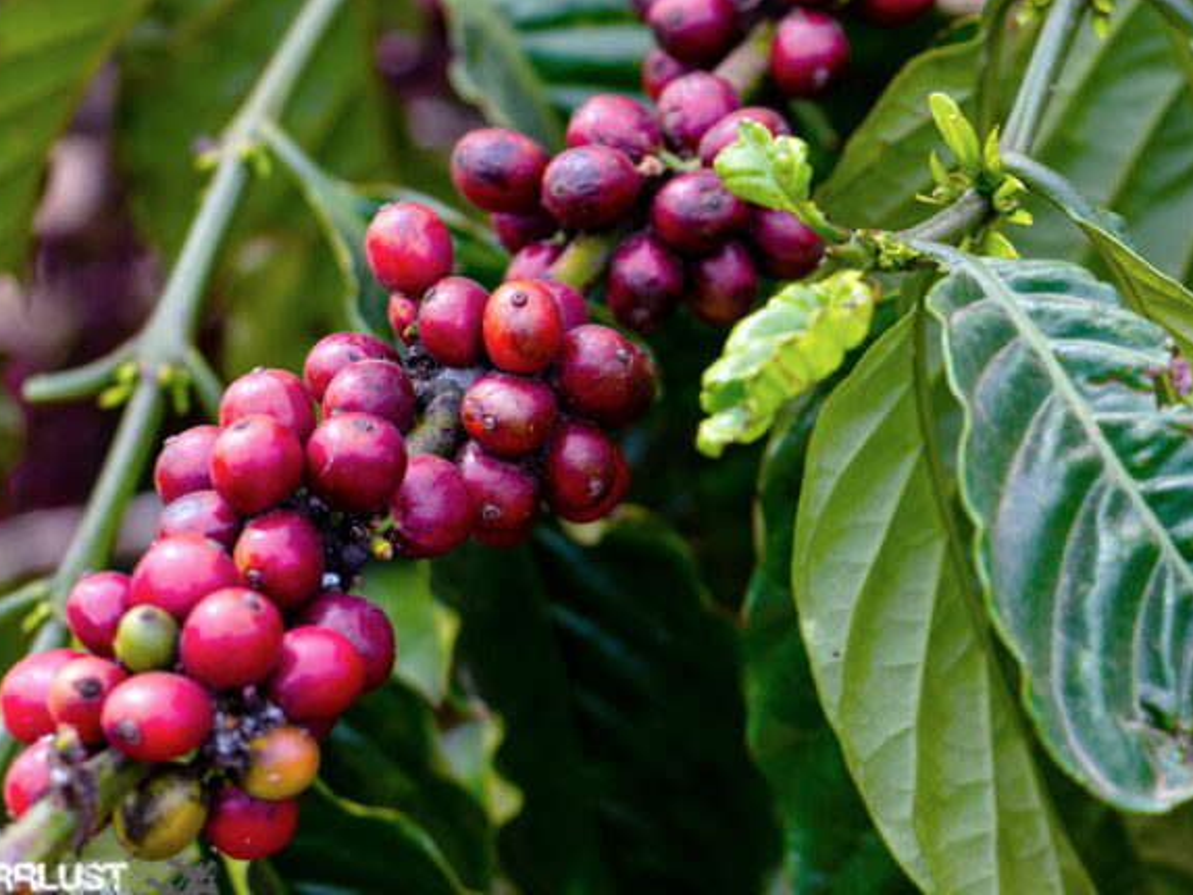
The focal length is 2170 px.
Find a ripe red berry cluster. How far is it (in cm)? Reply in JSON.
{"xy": [642, 202], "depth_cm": 31.8}
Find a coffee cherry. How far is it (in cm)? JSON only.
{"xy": [157, 717], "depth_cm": 24.3}
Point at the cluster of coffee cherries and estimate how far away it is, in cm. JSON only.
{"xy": [311, 533], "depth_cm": 26.8}
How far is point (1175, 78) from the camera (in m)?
0.398
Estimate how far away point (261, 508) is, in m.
0.267
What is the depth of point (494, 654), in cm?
38.8
